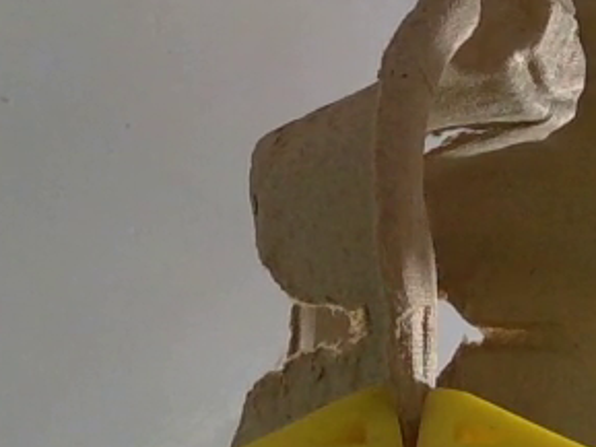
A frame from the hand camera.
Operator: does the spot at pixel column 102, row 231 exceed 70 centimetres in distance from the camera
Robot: No
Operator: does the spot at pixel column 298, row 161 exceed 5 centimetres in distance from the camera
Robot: Yes
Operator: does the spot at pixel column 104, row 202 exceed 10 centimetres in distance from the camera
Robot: Yes
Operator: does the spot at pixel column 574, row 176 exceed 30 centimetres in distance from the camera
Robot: No
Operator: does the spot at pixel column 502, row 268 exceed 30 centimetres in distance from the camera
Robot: No
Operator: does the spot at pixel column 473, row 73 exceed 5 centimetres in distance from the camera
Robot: Yes
